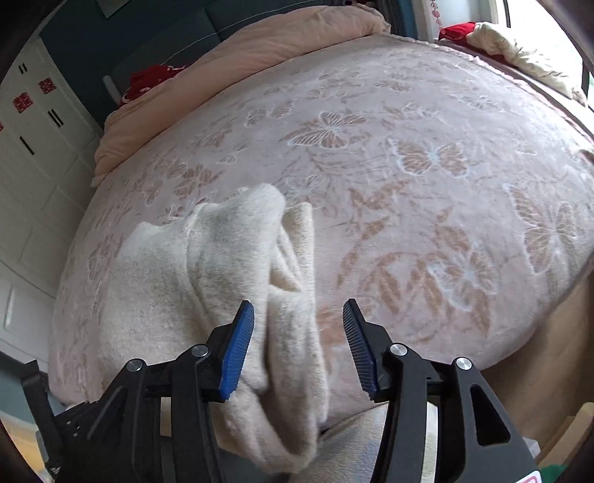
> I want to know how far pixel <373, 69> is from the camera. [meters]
0.46 meters.
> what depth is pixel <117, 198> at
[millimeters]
555 millimeters.
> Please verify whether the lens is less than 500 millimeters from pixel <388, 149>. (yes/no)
Yes.
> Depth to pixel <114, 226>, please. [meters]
0.45 meters.
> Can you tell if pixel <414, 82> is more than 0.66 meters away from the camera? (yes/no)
No.
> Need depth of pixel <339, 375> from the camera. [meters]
0.16 meters.
